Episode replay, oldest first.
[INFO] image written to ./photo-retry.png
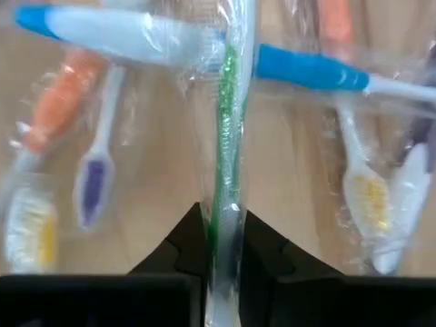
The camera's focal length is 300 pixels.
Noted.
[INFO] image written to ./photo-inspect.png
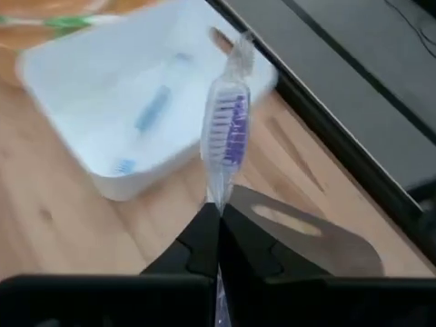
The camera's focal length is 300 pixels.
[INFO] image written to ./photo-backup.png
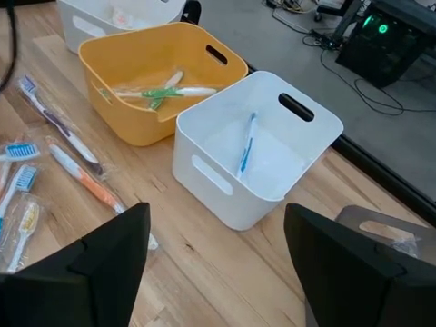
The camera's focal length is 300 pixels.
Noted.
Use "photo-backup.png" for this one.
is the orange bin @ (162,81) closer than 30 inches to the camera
yes
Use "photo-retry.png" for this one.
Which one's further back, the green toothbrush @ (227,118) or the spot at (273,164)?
the spot at (273,164)
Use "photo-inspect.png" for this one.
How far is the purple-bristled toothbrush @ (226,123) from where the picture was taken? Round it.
4 inches
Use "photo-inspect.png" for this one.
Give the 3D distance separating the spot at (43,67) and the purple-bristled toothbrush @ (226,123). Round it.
9 inches
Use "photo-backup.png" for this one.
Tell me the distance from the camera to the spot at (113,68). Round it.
16 inches
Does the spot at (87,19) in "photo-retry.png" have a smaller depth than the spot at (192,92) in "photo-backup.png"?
yes
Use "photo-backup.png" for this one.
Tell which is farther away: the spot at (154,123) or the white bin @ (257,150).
the white bin @ (257,150)
